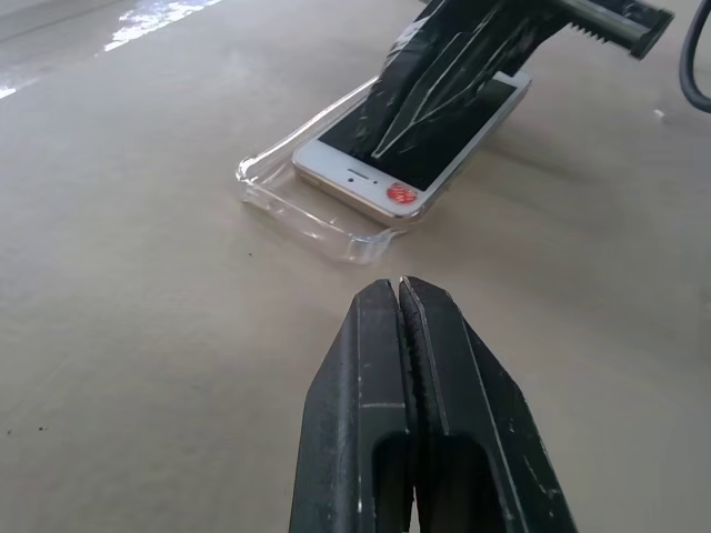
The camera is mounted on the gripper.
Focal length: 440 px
quick q: the spot at <18, 492> under 14cm from the cam? Yes or no?
Yes

What depth would a depth sensor at the camera report for the spot at <511, 36>? Answer in centimeters.
15.2cm

Estimate the camera's range to the spot at <707, 314>. Answer in centimeters.
14.5cm

what depth is the spot at <139, 297> at
Answer in centimeters.
12.2cm

If you stretched a string from the spot at <511, 36> straight to the spot at <18, 492>, how long would it be? Answer in centimeters.
19.0cm

Can you tell if the spot at <53, 219> is more than 33cm away from the camera? Yes or no?
No

Using depth, how far is the spot at <379, 191> from the spot at <53, 219>? Answer in centimeters.
10.5cm

